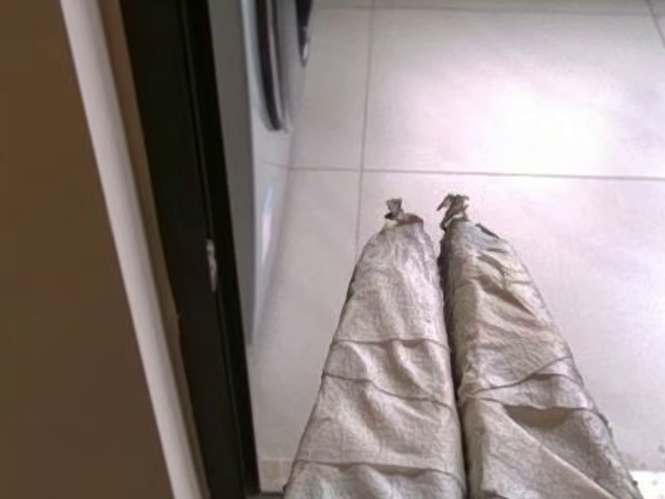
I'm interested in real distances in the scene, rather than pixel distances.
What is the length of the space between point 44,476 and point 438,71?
124.2 centimetres

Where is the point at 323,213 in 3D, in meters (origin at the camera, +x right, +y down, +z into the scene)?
(-0.015, -0.056, 1.523)

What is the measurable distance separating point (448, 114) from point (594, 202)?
33.8 centimetres

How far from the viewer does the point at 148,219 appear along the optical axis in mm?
700

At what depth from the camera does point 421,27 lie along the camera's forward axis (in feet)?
6.31

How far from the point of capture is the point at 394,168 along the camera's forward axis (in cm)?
160.8

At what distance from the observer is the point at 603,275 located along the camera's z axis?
4.585ft

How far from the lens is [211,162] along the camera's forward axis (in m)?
0.68

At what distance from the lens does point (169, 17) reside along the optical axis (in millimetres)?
588

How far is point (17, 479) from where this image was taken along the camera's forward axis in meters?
0.80

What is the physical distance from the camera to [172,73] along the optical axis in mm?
615

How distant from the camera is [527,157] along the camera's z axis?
5.307 feet

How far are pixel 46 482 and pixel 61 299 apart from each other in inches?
9.09

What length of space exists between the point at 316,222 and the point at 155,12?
3.051 feet

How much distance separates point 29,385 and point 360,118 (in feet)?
3.60

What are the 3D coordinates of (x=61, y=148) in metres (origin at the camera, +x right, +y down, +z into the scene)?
(-0.162, -0.060, 0.558)

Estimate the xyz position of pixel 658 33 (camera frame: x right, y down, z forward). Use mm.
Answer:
(667, -440, 1887)

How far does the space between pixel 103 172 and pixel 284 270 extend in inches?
33.25
